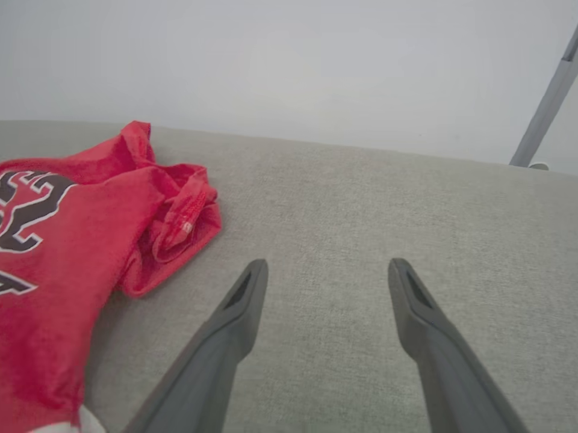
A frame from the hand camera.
lens-to-spot at pixel (80,42) distance = 21.7 inches
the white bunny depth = not in the image
